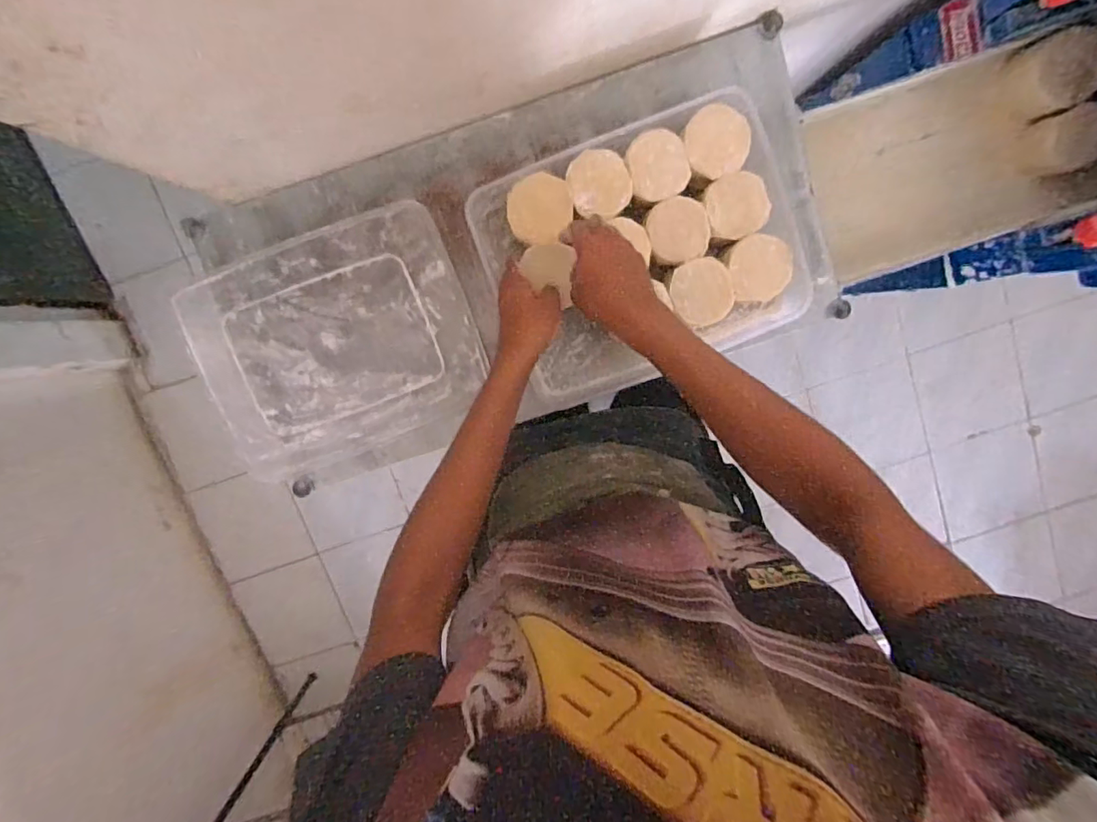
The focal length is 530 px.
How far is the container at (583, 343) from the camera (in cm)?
67.4
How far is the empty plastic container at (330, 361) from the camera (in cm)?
70.8
